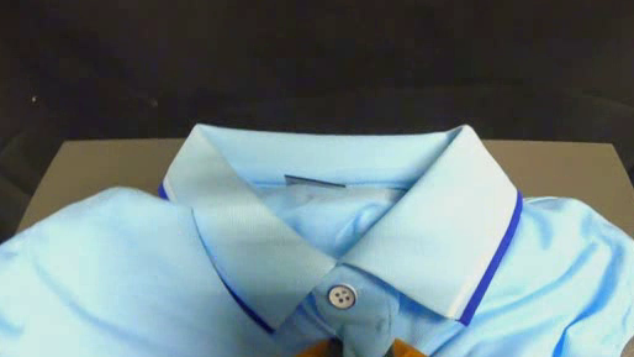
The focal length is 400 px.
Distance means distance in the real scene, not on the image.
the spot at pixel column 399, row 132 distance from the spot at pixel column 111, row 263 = 70.9 cm.
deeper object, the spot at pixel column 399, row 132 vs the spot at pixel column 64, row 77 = The spot at pixel column 399, row 132.
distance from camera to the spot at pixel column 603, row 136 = 81.7 cm.
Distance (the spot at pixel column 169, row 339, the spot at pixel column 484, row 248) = 13.3 cm.
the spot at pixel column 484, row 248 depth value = 14.7 cm.
